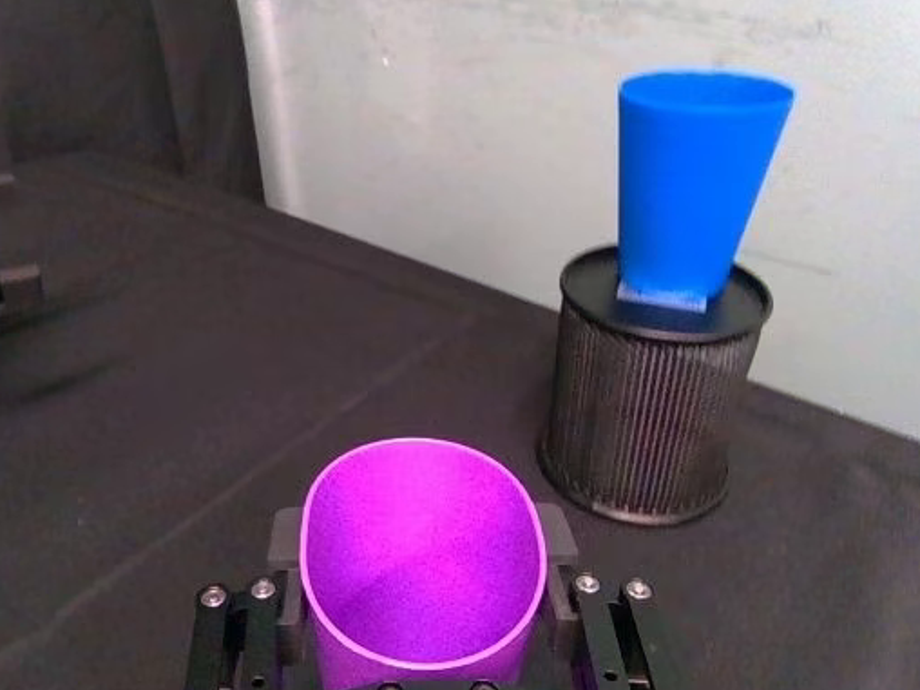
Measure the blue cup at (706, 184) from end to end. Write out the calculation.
Real size ≈ 9.5 cm
Edges: (706, 71), (706, 299)
Apparent size = 299 - 71 = 228 px
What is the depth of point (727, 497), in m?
0.324
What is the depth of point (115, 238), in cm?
61.8
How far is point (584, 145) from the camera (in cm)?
71.0
